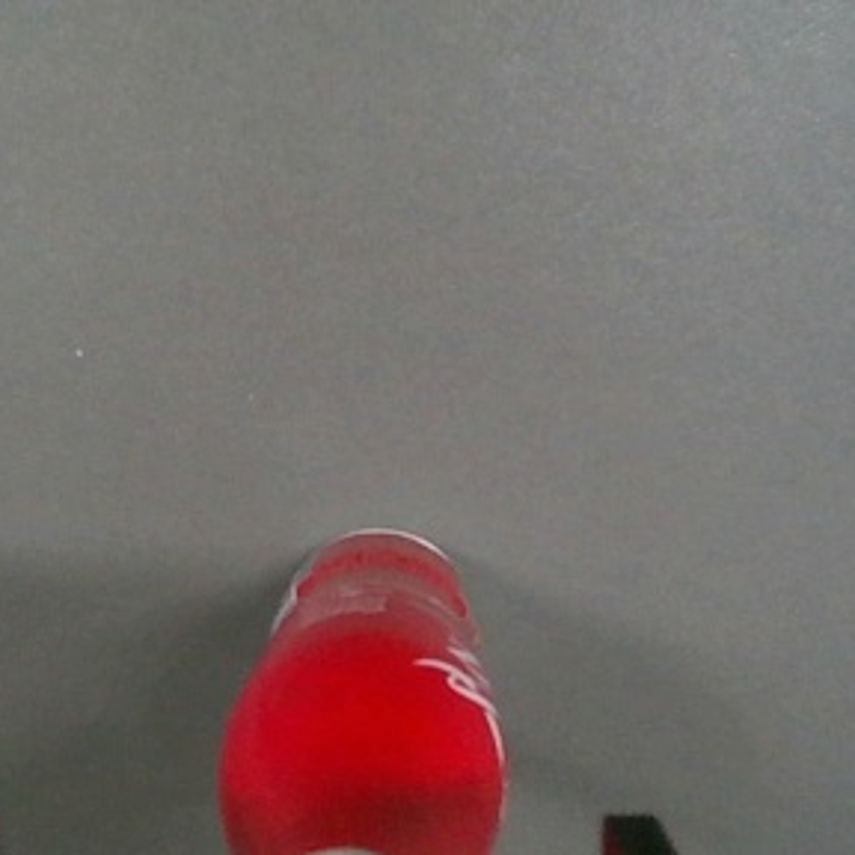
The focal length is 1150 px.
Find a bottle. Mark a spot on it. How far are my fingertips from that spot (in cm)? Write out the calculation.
Where the fingertips would meet: pixel (286, 845), depth ≈ 15.5 cm
Bottle: pixel (360, 770), depth ≈ 17.5 cm
Forward = object depth - fingertip depth = 17.5 - 15.5 = 2.0 cm
Right of the fingertips ≈ 1.0 cm
Down from the fingertips ≈ -0.5 cm
Straight-line distance = sqrt(forward^2 + right^2 + down^2) = sqrt(2.0^2 + 1.0^2 + (-0.5)^2) = 2.3 cm
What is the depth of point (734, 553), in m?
0.31
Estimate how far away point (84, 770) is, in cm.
31.8
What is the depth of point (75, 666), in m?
0.31
